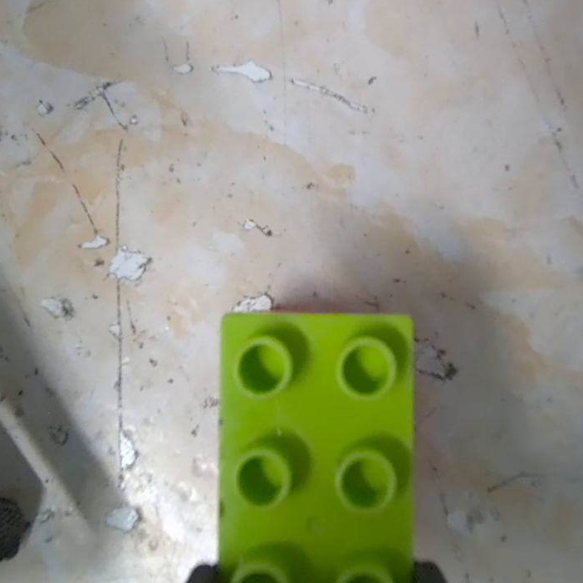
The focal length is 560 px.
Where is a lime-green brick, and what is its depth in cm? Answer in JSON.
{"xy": [315, 374], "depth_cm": 8.3}
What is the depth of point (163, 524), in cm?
12.6
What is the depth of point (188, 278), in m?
0.13
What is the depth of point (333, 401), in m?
0.08
